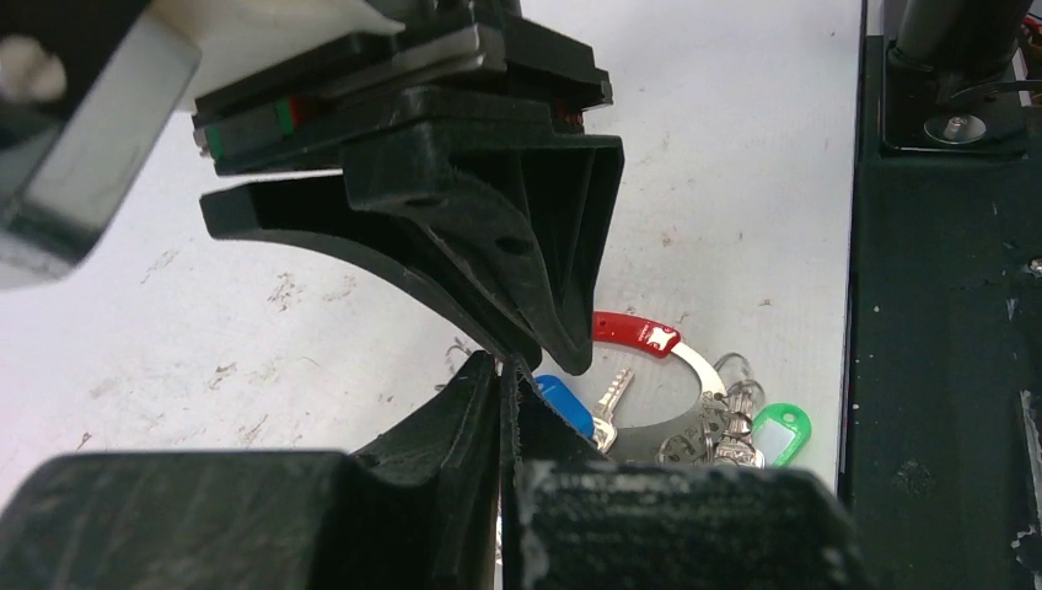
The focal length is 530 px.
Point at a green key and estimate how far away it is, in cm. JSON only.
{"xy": [783, 423], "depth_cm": 24.1}
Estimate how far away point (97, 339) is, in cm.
39.7
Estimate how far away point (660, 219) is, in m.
0.337
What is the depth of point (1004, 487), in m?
0.207
